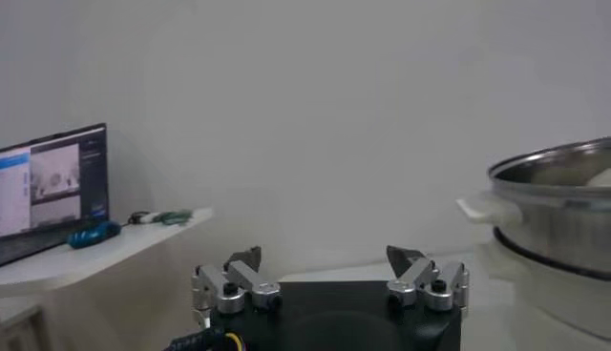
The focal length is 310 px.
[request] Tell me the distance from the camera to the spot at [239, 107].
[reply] 71.7 centimetres
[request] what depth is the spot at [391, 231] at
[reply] 70.4 centimetres
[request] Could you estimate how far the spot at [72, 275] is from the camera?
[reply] 35.2 centimetres
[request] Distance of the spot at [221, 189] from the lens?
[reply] 75.2 centimetres
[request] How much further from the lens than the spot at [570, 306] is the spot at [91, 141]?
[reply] 42.5 centimetres
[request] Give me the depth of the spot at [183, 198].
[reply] 77.1 centimetres
